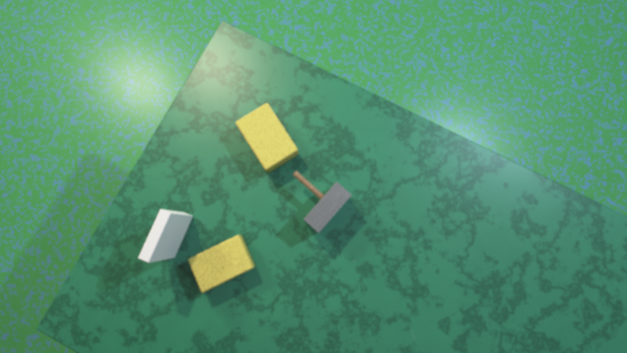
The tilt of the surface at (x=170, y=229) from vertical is 0°.
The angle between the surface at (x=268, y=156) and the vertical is 90°.
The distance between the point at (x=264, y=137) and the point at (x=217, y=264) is 21.2 centimetres.
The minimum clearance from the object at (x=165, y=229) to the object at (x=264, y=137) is 14.2 centimetres.
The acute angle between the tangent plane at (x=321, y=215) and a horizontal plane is 0°.
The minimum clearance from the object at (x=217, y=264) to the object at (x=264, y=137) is 11.1 centimetres.
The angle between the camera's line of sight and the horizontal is 82°.
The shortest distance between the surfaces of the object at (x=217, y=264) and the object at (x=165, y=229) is 3.0 centimetres.
